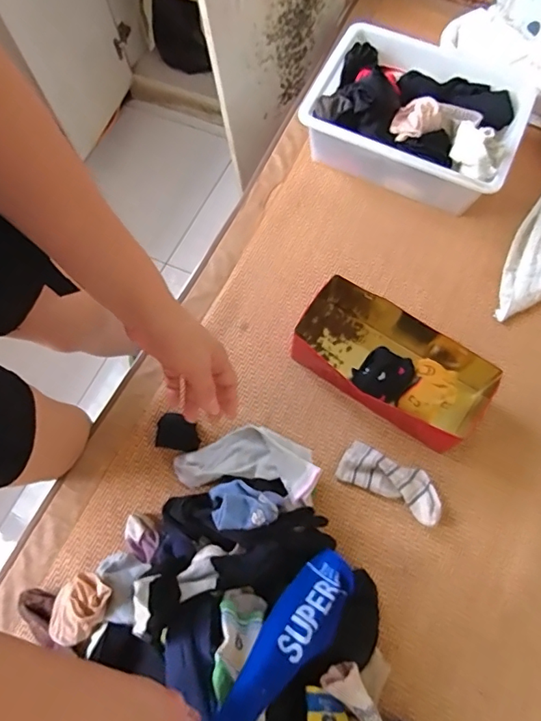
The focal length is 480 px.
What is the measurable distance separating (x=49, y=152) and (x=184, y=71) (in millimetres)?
1379

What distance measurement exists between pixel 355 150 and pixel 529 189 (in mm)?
342

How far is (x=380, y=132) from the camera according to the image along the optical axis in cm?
82.7

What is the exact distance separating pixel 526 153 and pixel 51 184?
0.922 m

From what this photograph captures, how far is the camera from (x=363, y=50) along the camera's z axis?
35.56 inches

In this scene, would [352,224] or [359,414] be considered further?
[352,224]

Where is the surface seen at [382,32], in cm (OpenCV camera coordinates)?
(20.5, -60.3, 88.6)

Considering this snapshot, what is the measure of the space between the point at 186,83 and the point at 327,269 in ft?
3.394

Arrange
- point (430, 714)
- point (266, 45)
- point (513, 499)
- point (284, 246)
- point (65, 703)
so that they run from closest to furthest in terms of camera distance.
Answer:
point (65, 703), point (430, 714), point (513, 499), point (284, 246), point (266, 45)

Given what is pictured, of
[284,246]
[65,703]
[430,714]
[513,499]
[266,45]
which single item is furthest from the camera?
[266,45]

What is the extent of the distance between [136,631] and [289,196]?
0.734m

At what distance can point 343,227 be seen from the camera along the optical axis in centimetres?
88.6

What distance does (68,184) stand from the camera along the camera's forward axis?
362mm

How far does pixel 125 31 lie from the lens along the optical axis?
141.9cm

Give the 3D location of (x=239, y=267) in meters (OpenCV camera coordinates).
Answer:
(-0.054, -0.162, 0.842)

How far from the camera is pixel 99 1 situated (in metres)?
1.321

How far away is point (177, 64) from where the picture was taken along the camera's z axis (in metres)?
1.506

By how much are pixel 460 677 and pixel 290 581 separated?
25.3 centimetres

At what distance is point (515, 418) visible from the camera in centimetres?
74.8

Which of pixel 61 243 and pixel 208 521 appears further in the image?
pixel 208 521

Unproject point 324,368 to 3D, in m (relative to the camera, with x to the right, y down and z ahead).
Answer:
(0.086, 0.013, 0.776)

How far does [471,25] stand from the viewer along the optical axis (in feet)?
3.159

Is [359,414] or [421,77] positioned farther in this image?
[421,77]
